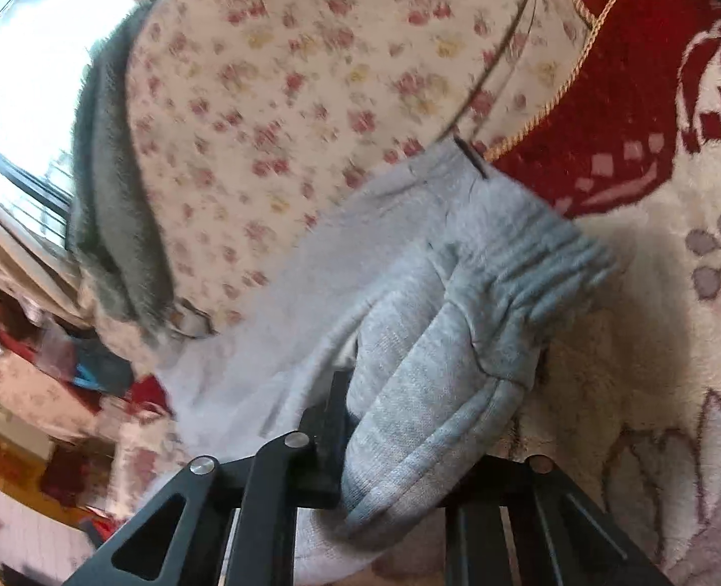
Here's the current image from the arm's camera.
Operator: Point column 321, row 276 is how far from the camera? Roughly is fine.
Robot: 326 mm
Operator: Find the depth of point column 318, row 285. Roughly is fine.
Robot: 328 mm
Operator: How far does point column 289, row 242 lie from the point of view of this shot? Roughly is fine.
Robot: 371 mm
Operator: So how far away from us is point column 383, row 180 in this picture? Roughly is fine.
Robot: 284 mm
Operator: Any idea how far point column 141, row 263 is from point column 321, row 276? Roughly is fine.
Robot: 379 mm
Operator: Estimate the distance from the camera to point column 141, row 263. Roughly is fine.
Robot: 454 mm
